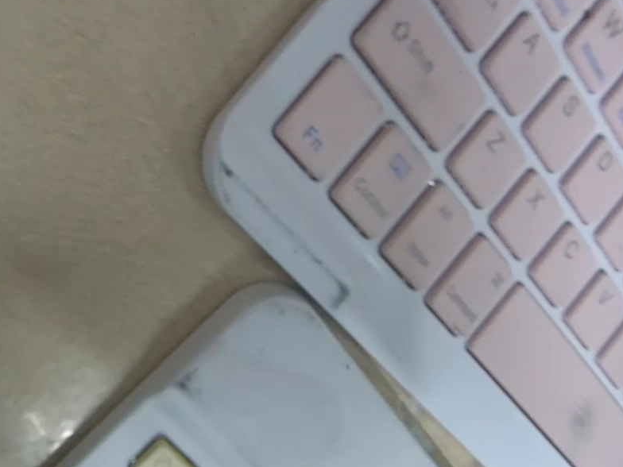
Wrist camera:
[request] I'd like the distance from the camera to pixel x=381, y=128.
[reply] 9.9 cm.
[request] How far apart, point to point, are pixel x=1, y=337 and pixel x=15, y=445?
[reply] 2.1 cm.
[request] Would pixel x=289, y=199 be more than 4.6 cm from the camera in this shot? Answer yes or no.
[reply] Yes.
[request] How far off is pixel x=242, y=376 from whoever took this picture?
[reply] 10.6 cm.
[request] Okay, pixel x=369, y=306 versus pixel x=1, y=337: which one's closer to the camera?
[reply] Pixel x=1, y=337.
